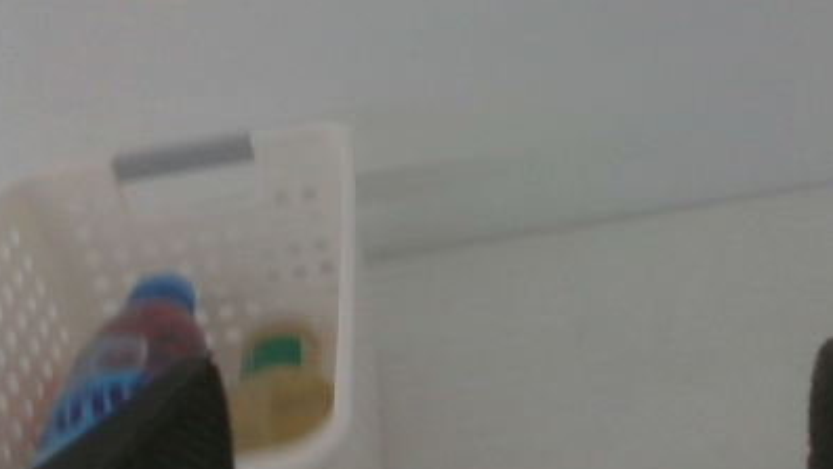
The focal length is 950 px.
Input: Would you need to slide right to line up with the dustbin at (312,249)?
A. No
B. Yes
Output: A
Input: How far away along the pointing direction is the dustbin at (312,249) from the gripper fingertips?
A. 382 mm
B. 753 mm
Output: A
